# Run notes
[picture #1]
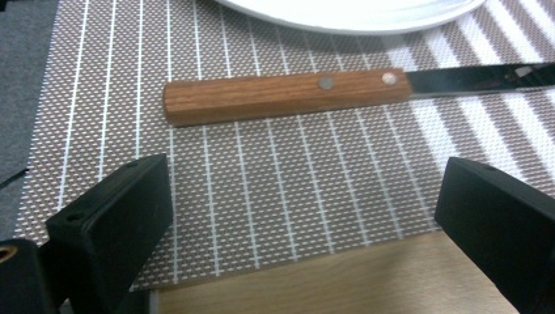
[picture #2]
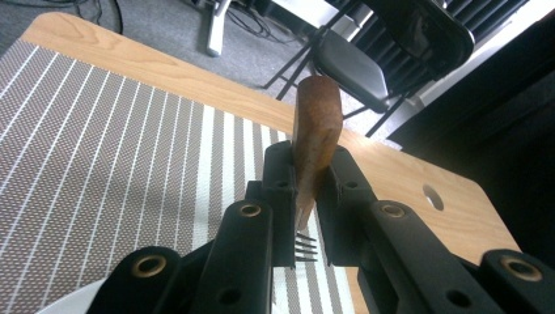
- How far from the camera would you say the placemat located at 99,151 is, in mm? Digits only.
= 209
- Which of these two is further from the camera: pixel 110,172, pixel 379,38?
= pixel 379,38
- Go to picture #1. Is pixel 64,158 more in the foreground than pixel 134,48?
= yes
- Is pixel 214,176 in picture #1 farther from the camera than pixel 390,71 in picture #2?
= no
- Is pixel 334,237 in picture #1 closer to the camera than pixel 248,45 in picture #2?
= yes
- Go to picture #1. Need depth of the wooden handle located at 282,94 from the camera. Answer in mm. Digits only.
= 108
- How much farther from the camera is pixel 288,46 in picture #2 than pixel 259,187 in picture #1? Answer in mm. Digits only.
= 1863
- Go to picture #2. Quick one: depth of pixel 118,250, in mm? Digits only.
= 179
